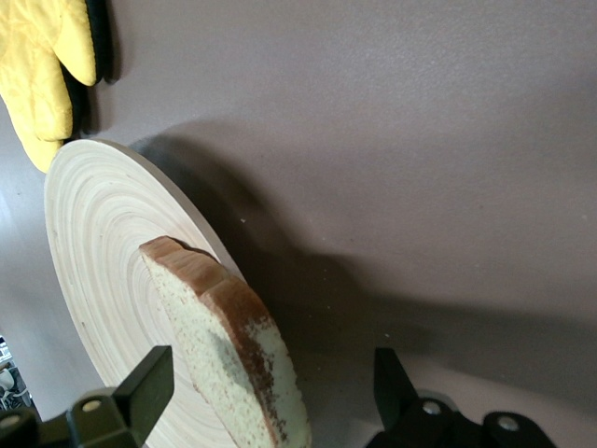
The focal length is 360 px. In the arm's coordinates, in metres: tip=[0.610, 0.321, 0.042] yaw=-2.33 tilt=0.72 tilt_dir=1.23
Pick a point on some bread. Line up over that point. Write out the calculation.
Bread: pixel (229, 338)
Where the gripper would land: (277, 357)
Offset right in the image ≈ 0.000 m
Offset up in the image ≈ 0.028 m
Image right, in the arm's axes = (cos(yaw), sin(yaw)) = (cos(-2.33), sin(-2.33)) = (-0.688, -0.725)
Image up, in the arm's axes = (-sin(yaw), cos(yaw)) = (0.725, -0.688)
Move = offset right × image right + offset up × image up = 0.000 × (-0.688, -0.725) + 0.028 × (0.725, -0.688) = (0.020, -0.019) m
New position = tip + move = (0.610, 0.321) + (0.020, -0.019) = (0.630, 0.302) m
Distance to move = √(0.020² + (-0.019)²) = 0.028 m
Lined up to begin with (within 0.02 m)? 0.028 ≥ 0.02, so no
